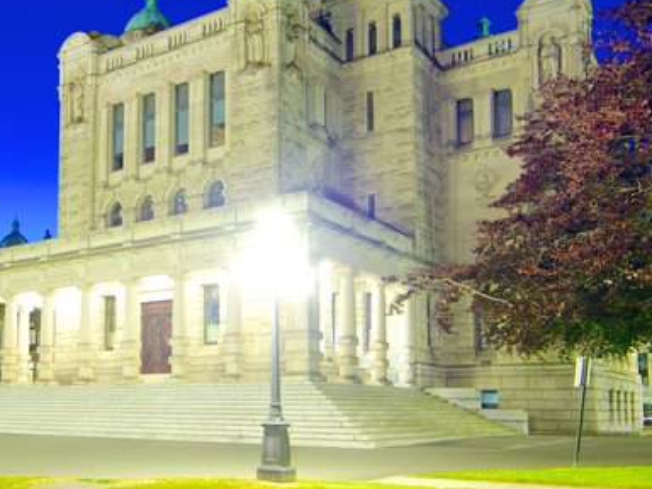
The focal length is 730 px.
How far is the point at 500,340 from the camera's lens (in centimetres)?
1803

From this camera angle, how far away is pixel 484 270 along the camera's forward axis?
18285mm

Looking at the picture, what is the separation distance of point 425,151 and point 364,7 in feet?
30.8

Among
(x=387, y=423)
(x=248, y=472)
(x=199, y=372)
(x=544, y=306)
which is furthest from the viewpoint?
(x=199, y=372)

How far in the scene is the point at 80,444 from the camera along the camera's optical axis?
20392 mm

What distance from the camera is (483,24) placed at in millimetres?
50445

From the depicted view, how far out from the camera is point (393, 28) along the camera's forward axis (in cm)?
4323

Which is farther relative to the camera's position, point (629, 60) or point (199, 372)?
point (199, 372)

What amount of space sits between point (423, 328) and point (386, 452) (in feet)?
54.2

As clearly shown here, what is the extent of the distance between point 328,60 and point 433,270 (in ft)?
84.1

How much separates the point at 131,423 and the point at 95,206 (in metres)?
21.8

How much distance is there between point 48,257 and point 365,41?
70.8 ft

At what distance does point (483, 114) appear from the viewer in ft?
139

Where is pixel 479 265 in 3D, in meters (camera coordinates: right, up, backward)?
(3.77, -0.59, -18.36)

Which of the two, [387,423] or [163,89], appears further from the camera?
[163,89]

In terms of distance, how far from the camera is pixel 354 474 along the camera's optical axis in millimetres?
13119

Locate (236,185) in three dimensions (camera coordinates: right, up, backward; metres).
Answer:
(-4.70, 2.92, -38.62)

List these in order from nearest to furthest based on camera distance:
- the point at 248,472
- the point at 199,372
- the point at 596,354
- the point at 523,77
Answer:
the point at 248,472, the point at 596,354, the point at 199,372, the point at 523,77

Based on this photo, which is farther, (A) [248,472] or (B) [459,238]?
(B) [459,238]

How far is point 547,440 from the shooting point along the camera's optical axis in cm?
2615

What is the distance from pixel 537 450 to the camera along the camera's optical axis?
20259 millimetres

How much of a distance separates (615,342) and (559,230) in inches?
126

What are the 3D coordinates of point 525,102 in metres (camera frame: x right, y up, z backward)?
(10.52, 7.34, -40.55)
